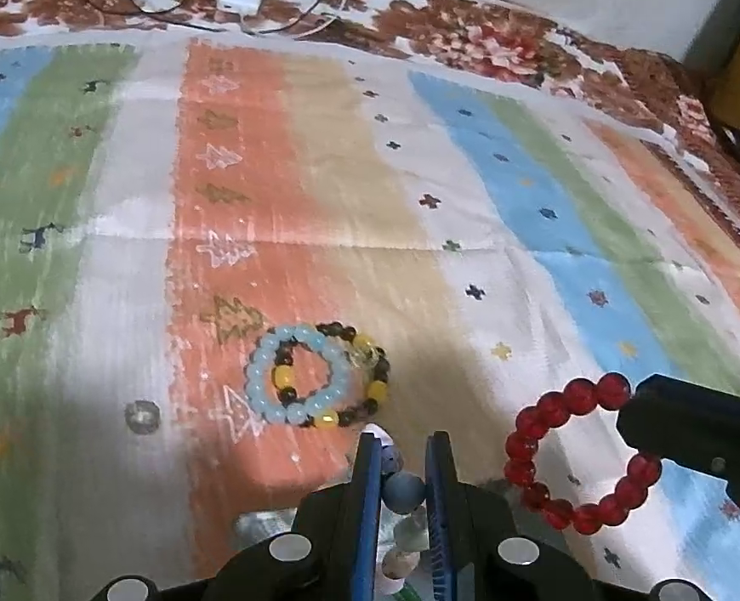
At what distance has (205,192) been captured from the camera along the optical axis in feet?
1.34

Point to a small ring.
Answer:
(143,416)

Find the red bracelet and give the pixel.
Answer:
[517,456]

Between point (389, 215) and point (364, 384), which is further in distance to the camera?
point (389, 215)

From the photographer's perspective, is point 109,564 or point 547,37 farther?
point 547,37

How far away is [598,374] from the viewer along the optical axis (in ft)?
1.25

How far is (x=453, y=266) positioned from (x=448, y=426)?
0.512 ft

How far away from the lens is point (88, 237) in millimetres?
337

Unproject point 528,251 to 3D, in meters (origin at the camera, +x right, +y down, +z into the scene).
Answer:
(0.148, -0.047, 0.472)

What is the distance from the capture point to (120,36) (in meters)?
0.58

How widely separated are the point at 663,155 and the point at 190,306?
0.95 meters

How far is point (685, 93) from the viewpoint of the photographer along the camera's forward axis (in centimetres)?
103.4

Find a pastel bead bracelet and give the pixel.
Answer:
[404, 490]

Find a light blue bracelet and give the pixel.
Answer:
(266, 393)

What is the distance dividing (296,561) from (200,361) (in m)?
0.24

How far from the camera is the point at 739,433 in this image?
0.403 feet

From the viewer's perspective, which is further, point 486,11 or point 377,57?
point 486,11

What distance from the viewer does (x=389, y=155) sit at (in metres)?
0.53

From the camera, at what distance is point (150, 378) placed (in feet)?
0.91

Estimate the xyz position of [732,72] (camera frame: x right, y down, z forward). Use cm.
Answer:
(87.1, -57.4, 96.2)

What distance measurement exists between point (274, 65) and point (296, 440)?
0.51 metres
